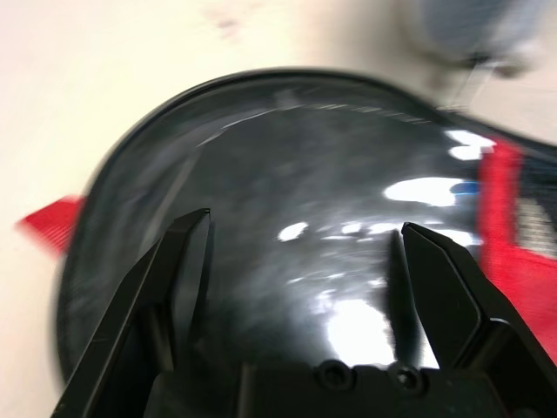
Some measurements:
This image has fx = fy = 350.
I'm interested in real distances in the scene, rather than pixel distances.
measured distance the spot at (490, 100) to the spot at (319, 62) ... 10.8 centimetres
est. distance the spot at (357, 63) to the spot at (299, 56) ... 3.7 centimetres
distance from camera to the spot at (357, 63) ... 21.7 centimetres
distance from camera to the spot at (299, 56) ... 22.1 centimetres
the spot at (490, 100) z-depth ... 21.1 centimetres
